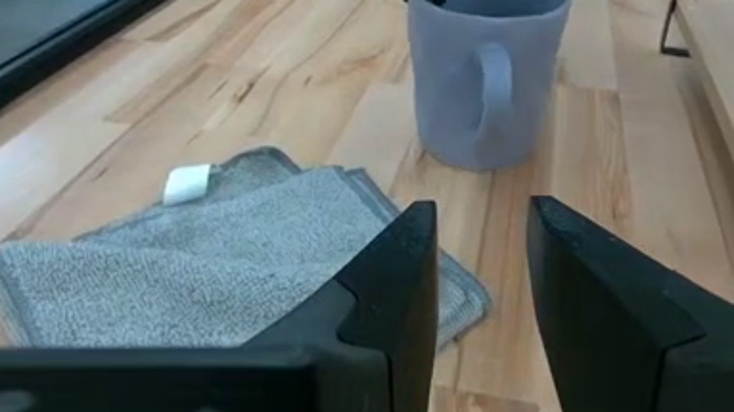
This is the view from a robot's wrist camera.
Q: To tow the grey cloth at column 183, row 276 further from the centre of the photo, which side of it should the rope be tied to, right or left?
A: left
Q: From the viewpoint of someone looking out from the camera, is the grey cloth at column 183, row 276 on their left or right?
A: left
